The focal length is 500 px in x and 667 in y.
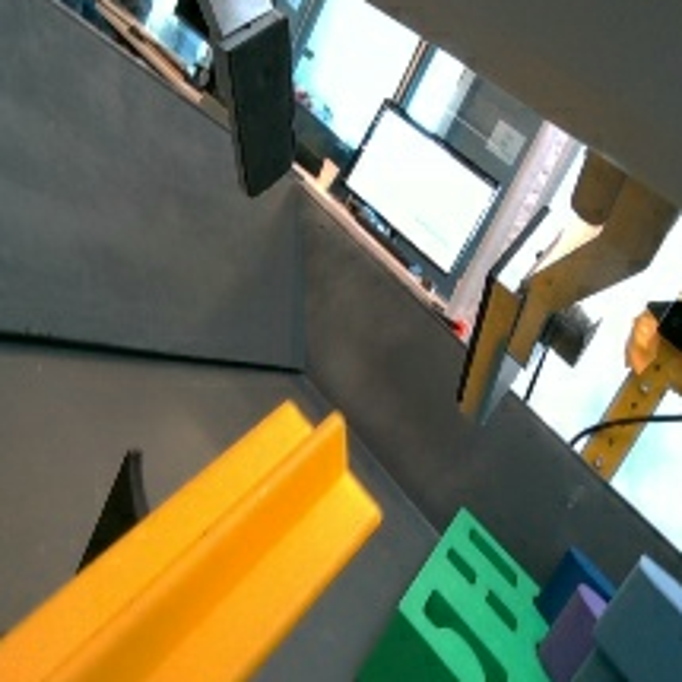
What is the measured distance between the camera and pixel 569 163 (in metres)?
2.189

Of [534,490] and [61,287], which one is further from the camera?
[534,490]

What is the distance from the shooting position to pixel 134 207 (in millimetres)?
434

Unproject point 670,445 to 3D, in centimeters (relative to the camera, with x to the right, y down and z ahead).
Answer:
(84.6, 20.2, 125.4)

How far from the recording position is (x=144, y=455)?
334 mm

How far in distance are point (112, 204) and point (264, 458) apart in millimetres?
303

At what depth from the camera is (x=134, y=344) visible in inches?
16.23

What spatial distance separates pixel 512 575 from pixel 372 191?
5.481ft

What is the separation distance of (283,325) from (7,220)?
1.085 feet

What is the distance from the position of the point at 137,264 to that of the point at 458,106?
4101 mm

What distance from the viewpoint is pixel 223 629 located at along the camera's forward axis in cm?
14.7

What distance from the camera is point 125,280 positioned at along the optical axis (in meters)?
0.412

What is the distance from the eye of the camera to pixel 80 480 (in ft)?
0.927

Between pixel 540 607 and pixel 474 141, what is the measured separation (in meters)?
3.955

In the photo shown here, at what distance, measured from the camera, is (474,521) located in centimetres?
49.9

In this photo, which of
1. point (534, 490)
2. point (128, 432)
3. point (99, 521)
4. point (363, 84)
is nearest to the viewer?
point (99, 521)

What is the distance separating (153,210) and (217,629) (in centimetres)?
36.8

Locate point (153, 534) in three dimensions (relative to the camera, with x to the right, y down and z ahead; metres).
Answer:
(-0.059, 0.046, 0.155)

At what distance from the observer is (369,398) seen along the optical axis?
2.034 feet

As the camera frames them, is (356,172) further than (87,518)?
Yes

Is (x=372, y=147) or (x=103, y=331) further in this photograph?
(x=372, y=147)

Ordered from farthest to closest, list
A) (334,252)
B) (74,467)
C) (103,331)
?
(334,252) → (103,331) → (74,467)

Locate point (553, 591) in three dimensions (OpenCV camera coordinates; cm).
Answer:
(18.7, 16.6, 42.9)
